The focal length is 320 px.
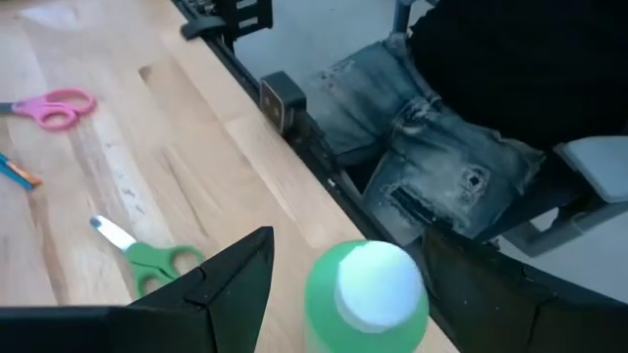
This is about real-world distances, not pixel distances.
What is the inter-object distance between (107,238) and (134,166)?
3.00 inches

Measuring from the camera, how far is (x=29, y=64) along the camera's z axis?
0.386 m

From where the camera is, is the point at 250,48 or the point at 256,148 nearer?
the point at 256,148

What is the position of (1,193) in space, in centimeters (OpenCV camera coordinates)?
(-29.1, 1.3, 29.1)

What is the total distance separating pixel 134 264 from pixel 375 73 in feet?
1.446

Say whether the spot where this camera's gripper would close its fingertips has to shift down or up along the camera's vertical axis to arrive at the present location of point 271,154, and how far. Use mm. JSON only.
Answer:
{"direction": "up", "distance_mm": 45}

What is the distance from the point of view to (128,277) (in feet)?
0.839

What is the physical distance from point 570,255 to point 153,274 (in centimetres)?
121.7

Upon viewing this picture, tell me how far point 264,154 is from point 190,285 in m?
0.268

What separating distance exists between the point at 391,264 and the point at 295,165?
0.228 meters

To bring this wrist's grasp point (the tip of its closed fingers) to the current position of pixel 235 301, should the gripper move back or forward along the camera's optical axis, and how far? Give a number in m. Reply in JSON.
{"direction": "back", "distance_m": 0.038}

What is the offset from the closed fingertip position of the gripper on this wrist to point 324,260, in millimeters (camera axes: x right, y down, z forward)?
(-7, 15, 23)

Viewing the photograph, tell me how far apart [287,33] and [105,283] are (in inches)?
62.22

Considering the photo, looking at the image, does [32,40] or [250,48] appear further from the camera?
[250,48]

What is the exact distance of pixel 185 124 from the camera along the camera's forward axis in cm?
34.5

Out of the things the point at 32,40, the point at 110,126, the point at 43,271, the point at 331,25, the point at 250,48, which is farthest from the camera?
the point at 331,25

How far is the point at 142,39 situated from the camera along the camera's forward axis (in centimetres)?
42.1

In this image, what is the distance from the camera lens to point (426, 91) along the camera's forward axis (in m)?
0.495

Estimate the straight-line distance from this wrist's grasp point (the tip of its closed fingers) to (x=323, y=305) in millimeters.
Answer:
31

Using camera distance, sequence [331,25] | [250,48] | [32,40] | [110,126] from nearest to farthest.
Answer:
1. [110,126]
2. [32,40]
3. [250,48]
4. [331,25]

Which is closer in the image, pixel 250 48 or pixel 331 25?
pixel 250 48

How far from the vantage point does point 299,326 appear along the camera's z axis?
24.2 centimetres

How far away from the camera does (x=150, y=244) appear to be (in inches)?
10.67

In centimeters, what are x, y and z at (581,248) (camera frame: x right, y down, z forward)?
(85.8, 22.3, 101.8)

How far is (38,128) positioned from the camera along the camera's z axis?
0.334 meters

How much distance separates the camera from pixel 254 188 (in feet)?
1.000

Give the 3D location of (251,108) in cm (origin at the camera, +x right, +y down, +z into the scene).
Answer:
(-7.3, -8.1, 36.0)
